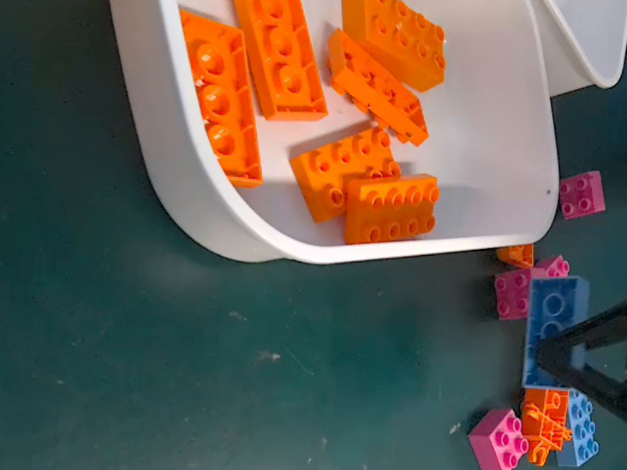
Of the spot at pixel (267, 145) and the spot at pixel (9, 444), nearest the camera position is the spot at pixel (9, 444).
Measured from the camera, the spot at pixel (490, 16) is 14 inches away.
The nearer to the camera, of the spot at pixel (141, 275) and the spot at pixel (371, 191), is the spot at pixel (141, 275).
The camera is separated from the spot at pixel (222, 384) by 10 inches.
